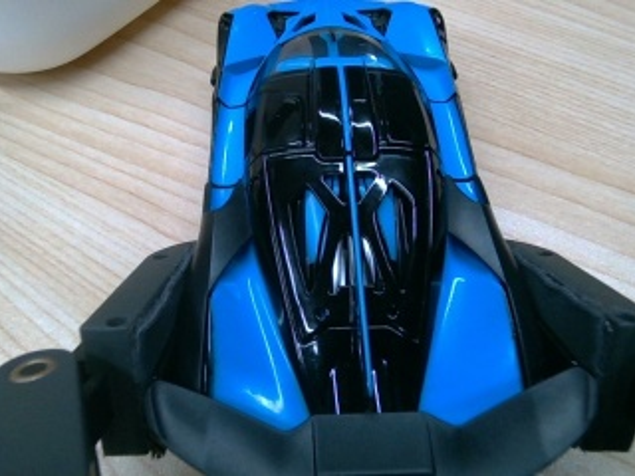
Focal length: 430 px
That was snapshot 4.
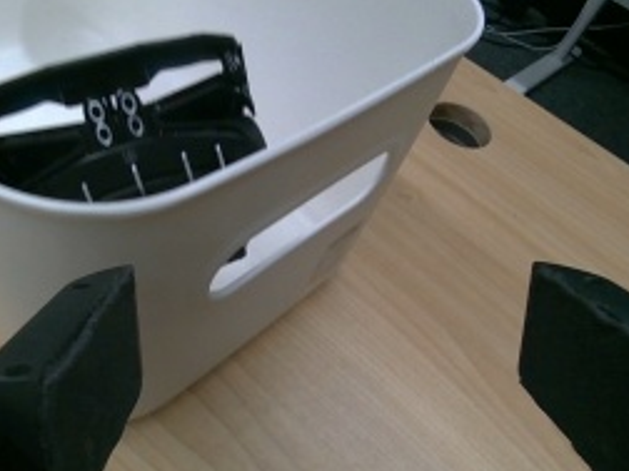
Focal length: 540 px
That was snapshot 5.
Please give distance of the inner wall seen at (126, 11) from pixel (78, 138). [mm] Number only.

220

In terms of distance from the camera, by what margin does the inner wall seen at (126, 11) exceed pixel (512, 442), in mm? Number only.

75

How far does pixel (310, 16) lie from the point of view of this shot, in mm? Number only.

249

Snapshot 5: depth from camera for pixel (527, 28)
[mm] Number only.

1897

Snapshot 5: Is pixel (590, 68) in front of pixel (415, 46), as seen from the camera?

No.

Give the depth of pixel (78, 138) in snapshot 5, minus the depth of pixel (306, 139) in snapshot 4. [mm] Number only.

67

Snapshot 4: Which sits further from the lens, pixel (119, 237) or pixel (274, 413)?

pixel (119, 237)

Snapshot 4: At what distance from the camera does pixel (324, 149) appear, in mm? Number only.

82

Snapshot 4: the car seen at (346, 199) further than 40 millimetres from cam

Yes.

